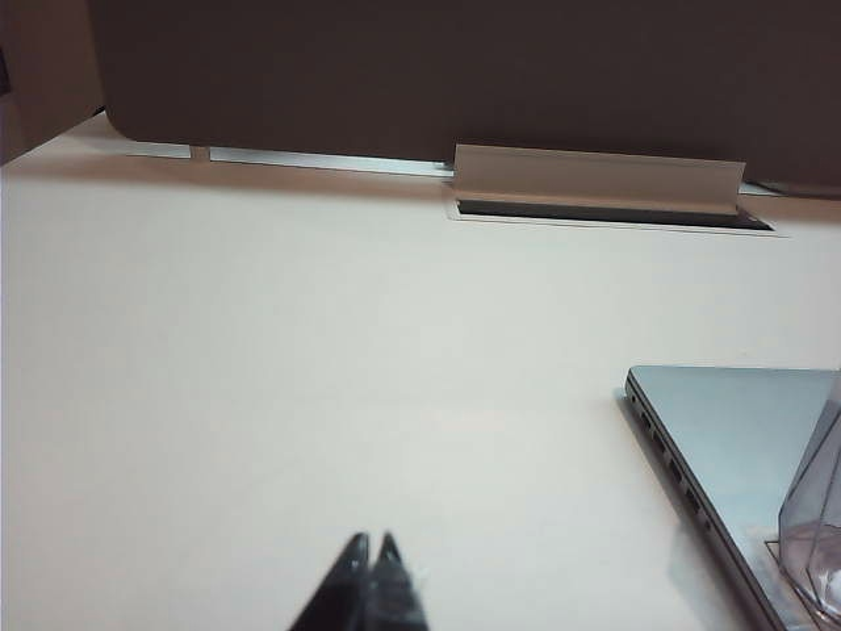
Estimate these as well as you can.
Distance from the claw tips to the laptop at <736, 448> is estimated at 0.293 m.
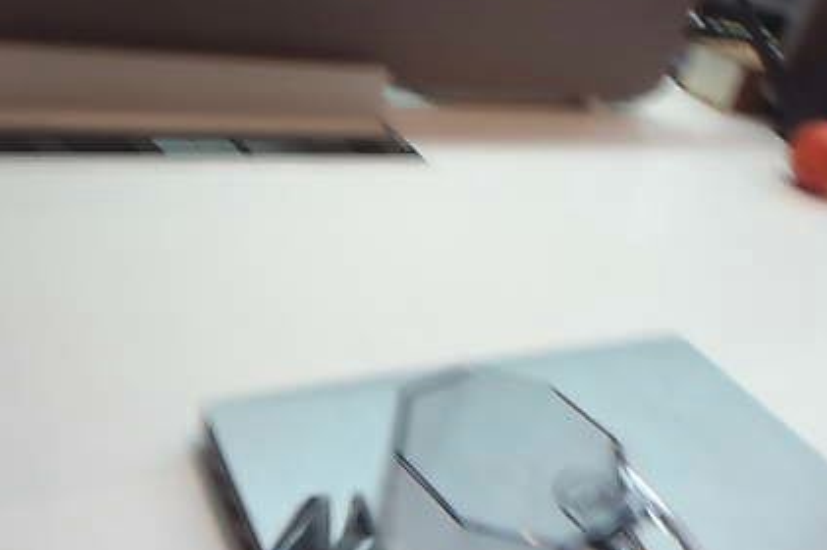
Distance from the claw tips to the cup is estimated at 0.199 m.
